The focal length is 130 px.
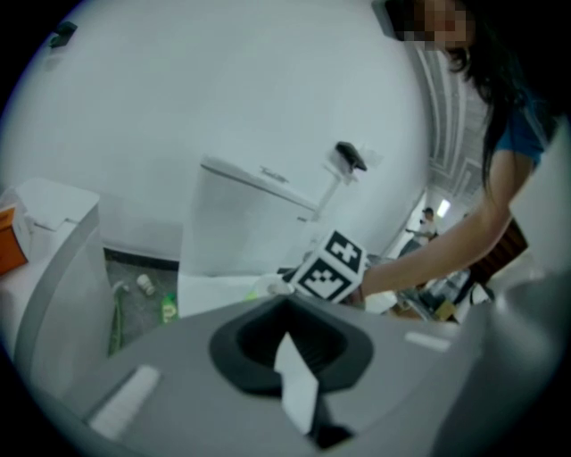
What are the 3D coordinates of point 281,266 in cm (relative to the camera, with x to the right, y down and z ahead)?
(-4.6, 32.9, 112.6)

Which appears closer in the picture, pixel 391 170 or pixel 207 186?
pixel 207 186

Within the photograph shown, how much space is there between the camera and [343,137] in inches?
27.90

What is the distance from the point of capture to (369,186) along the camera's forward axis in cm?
110.0

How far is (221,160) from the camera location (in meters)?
0.223

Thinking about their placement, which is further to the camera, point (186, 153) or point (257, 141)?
point (257, 141)

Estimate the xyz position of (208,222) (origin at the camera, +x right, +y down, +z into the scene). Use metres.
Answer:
(-0.178, -0.012, 0.280)

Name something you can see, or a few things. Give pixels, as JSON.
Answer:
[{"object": "green bottle", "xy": [168, 311]}]

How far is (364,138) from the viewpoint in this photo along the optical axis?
2.551 feet

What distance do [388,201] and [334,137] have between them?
1338 millimetres

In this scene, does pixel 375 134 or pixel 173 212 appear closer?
pixel 173 212

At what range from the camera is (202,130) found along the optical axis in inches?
16.15

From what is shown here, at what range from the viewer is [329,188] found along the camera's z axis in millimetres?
888

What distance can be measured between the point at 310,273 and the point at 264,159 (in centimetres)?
59.9

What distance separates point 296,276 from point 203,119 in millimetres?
632

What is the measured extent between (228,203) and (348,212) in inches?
43.96

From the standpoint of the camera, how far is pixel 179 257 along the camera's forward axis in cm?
64.3

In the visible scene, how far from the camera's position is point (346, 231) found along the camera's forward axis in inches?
52.30
